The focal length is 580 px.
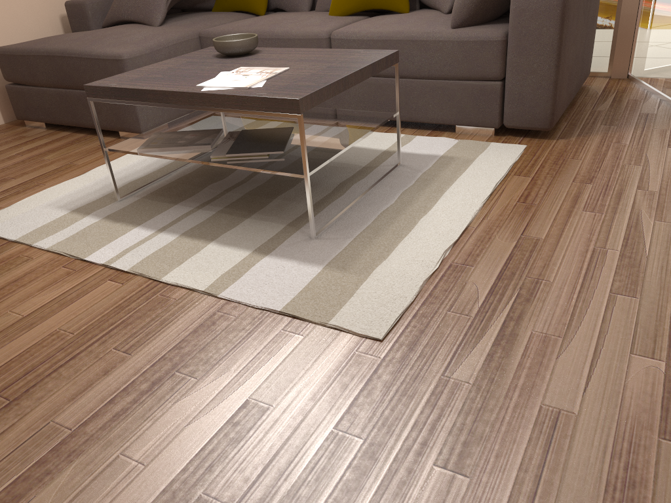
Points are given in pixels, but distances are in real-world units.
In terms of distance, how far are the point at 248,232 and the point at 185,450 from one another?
3.70 ft

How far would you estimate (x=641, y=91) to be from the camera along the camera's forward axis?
12.2 feet

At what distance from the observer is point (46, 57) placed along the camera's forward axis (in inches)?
145

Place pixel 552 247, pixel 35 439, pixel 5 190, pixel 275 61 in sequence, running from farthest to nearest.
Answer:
1. pixel 5 190
2. pixel 275 61
3. pixel 552 247
4. pixel 35 439

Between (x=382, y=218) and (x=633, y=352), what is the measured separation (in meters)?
1.10

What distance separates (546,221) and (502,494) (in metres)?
1.32

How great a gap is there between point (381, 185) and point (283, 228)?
1.87ft

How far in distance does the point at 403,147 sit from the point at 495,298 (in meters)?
1.48

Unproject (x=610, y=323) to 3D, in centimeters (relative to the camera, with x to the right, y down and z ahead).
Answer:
(80, 21, 169)

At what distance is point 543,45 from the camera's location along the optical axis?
2.84 meters

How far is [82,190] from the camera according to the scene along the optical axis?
116 inches

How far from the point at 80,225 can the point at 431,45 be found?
1.98 m

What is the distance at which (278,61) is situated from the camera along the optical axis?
2620 mm

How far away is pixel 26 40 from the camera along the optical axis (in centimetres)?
434

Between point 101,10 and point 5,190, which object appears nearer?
point 5,190

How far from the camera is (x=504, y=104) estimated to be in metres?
3.09

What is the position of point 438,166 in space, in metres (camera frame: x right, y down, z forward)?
(0.51, -0.42, 2.85)

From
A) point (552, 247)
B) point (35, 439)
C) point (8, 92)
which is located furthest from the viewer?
point (8, 92)

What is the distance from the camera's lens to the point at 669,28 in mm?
3426

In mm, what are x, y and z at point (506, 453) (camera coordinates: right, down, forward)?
(385, 456, 1310)

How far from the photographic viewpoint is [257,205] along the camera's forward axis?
8.58 ft

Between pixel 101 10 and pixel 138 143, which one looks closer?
pixel 138 143
